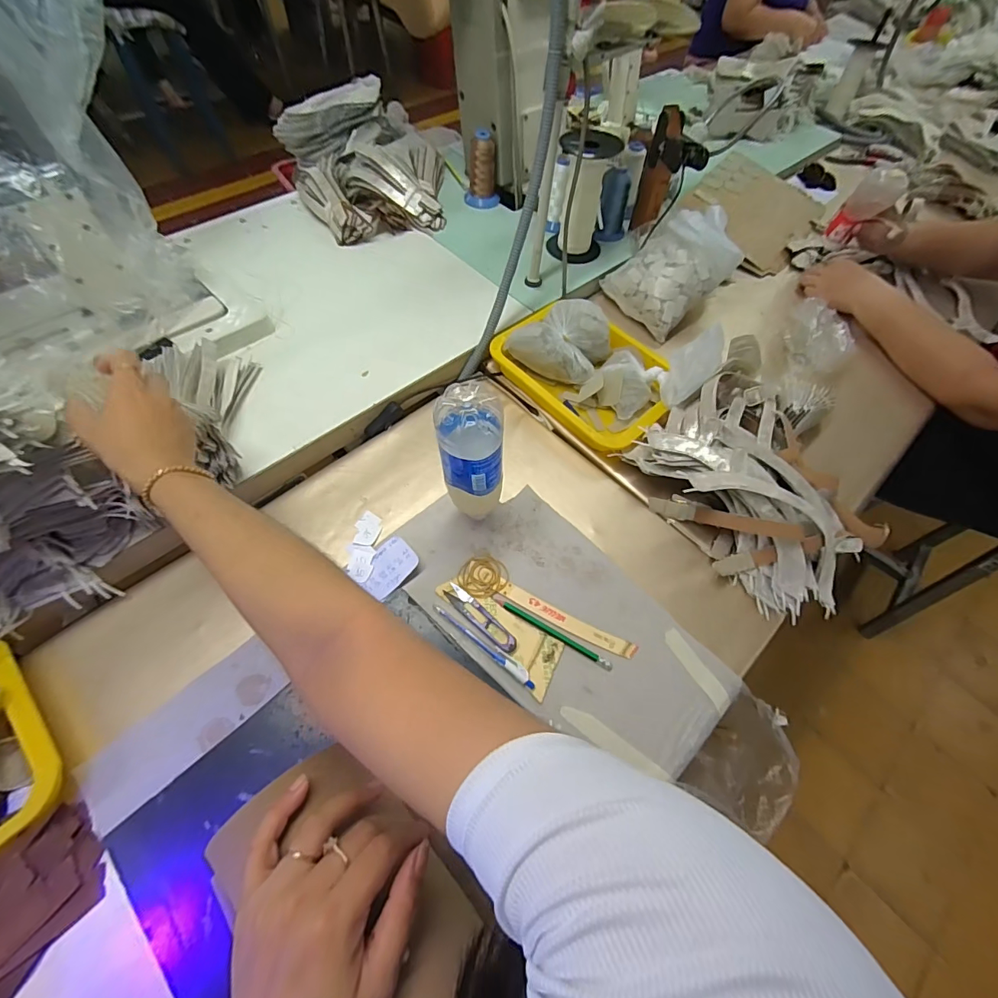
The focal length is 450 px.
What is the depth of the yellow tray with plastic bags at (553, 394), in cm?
65.6
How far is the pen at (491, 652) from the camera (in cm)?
49.0
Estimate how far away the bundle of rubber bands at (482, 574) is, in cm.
53.2
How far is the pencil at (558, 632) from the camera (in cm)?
50.3
